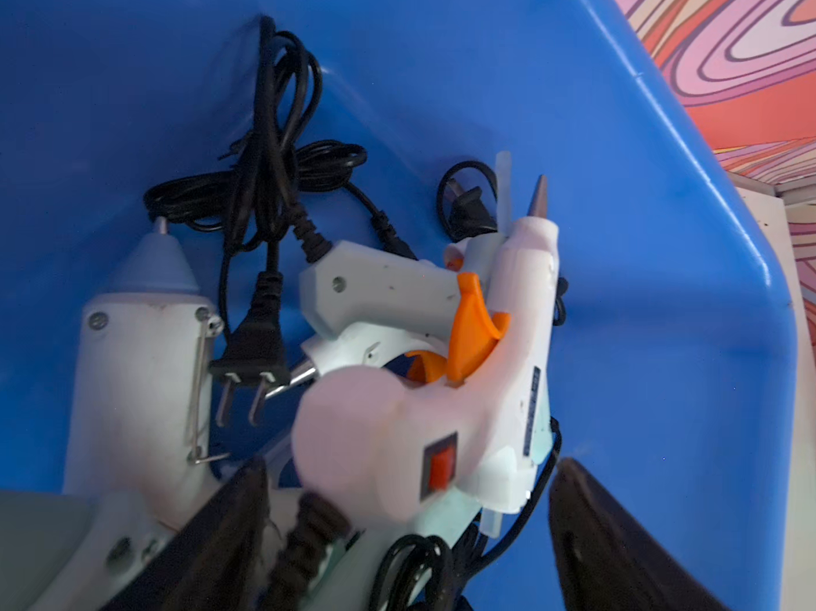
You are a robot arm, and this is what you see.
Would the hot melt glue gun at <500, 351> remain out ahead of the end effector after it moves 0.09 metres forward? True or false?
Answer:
False.
